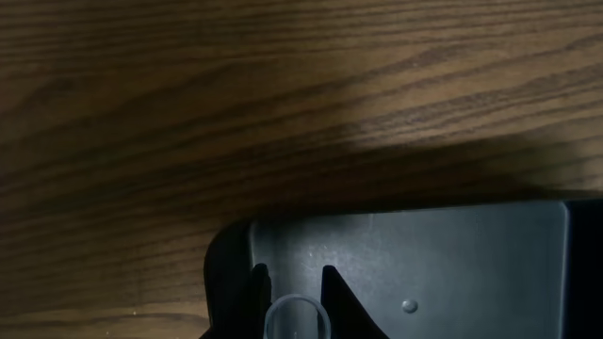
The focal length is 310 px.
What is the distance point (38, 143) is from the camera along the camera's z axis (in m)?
0.153

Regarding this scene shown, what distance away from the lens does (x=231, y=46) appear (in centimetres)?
14.8

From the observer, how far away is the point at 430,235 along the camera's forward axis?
155mm

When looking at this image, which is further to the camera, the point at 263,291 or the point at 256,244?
the point at 256,244

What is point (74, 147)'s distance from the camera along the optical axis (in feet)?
0.502

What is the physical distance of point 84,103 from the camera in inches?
5.93

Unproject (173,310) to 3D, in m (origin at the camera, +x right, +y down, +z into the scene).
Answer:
(-0.066, 0.076, 0.164)

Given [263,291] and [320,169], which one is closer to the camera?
[263,291]

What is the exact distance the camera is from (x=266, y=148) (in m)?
0.153

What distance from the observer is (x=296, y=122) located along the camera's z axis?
0.497 ft

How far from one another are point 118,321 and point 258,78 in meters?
0.150

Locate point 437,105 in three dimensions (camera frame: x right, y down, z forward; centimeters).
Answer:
(7.0, -3.2, 15.0)

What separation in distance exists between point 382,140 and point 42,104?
17.0cm

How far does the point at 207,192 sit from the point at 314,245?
61 millimetres

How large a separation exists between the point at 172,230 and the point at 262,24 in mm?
113

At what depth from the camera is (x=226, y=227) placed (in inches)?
6.18

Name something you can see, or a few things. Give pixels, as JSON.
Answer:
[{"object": "clear test tube", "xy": [297, 315]}]
